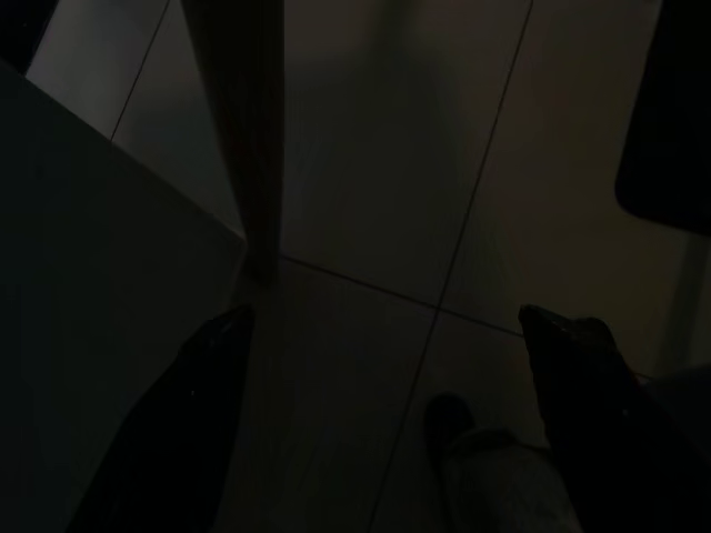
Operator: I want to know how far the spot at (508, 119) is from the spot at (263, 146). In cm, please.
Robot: 52.1 cm
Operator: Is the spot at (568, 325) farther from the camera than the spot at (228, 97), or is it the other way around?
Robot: the spot at (228, 97)
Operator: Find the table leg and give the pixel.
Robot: (243, 134)
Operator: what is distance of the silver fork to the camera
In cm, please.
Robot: I can't tell, because I don't see any silver fork.
